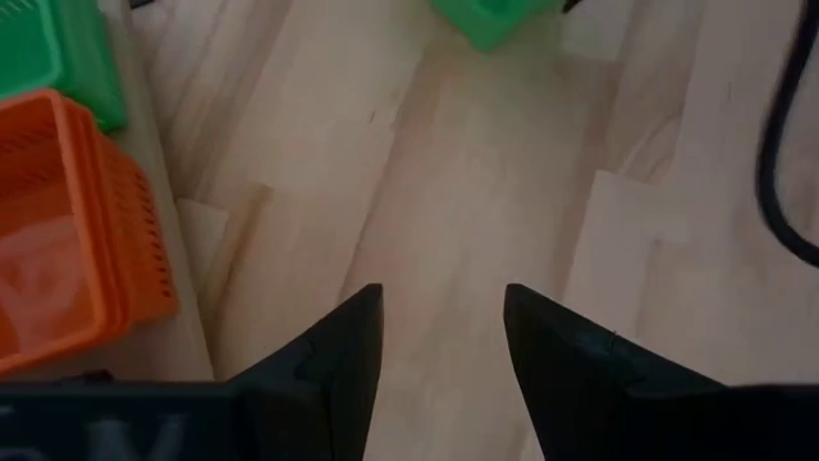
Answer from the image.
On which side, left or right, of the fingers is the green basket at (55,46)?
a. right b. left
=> b
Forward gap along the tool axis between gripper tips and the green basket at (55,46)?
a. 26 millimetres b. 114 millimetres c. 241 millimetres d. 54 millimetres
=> b
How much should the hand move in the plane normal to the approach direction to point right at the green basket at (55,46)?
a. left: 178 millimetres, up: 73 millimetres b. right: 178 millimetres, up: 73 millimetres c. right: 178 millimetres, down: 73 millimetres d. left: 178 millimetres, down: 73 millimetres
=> a
